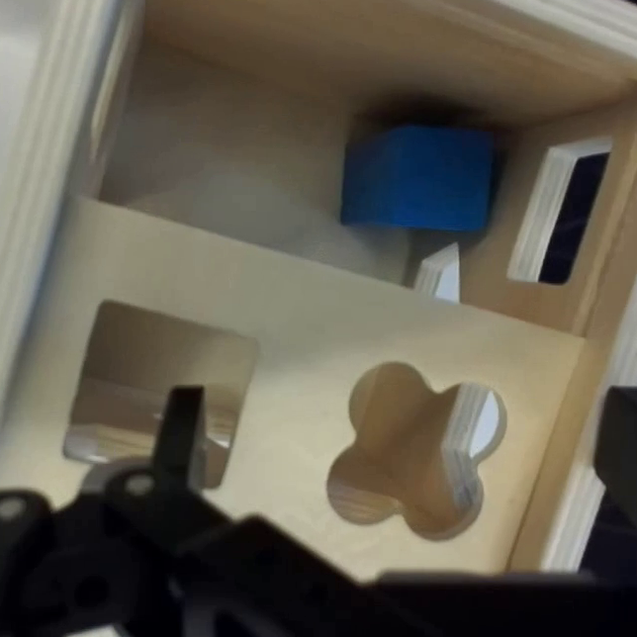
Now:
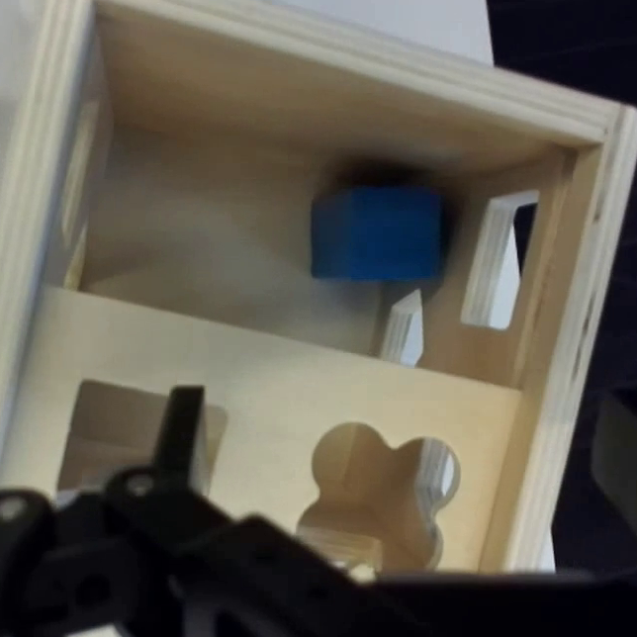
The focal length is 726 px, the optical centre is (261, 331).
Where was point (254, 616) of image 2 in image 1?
on the gripper
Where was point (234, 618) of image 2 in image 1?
on the gripper
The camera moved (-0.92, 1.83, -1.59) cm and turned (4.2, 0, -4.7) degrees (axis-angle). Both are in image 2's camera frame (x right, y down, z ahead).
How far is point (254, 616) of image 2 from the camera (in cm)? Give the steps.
Match in image 1: it moves with the camera, so can't triangulate
Depth ≈ 8.4 cm
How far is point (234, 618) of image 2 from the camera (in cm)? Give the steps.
Match in image 1: it moves with the camera, so can't triangulate
Depth ≈ 8.7 cm
